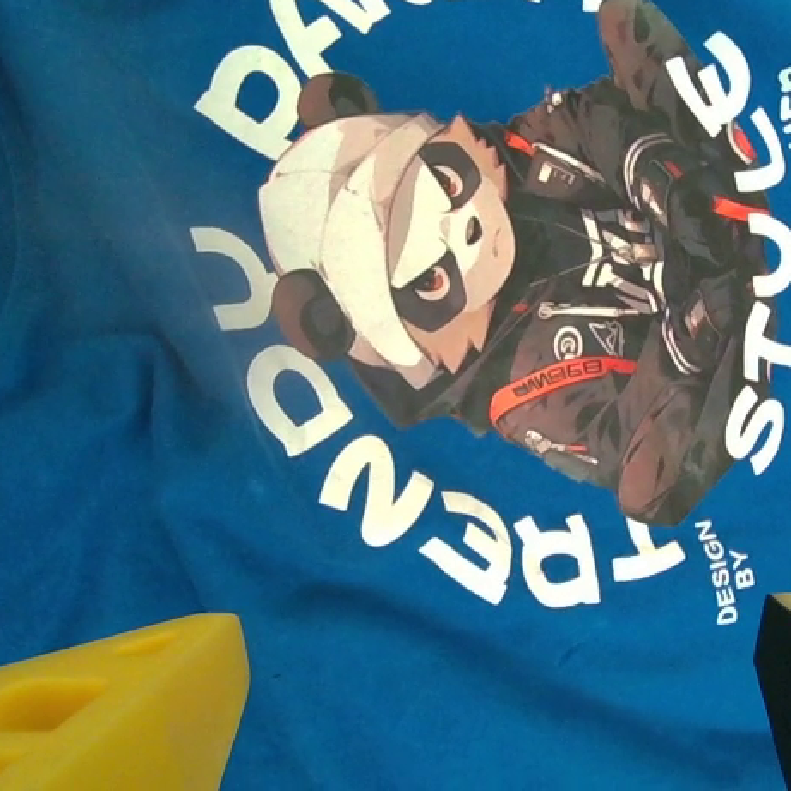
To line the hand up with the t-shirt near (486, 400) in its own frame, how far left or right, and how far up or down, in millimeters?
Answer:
left: 4 millimeters; down: 23 millimeters
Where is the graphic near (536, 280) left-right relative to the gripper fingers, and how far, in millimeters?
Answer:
right: 11 millimeters
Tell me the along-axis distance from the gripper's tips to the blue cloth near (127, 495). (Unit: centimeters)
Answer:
6.7 centimeters
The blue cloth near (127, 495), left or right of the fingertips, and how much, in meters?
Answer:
left: 0.092 meters
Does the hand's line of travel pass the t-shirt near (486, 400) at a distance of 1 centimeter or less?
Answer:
no
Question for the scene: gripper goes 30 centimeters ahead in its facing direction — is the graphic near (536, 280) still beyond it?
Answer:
no
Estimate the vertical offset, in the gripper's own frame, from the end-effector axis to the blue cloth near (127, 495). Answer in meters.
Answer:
down: 0.026 meters
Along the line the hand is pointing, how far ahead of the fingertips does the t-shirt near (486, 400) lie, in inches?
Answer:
4.5 inches
